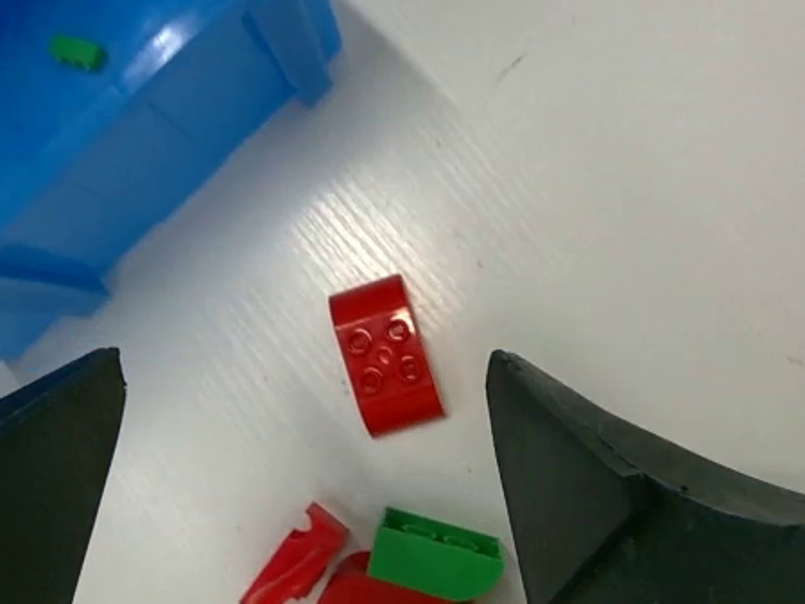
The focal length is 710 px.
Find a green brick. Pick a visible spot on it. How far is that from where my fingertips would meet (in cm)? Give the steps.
Where the fingertips would meet: pixel (301, 367), depth ≈ 14.9 cm
Green brick: pixel (443, 560), depth ≈ 25.6 cm
Forward = object depth − fingertip depth = 25.6 − 14.9 = 10.7 cm
Right of the fingertips ≈ 4.7 cm
Down from the fingertips ≈ 8.4 cm
Total distance = √(forward² + right² + down²) = √(10.7² + 4.7² + 8.4²) = 14.4 cm
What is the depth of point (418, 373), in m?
0.273
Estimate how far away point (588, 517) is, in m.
0.089
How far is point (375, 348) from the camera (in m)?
0.279
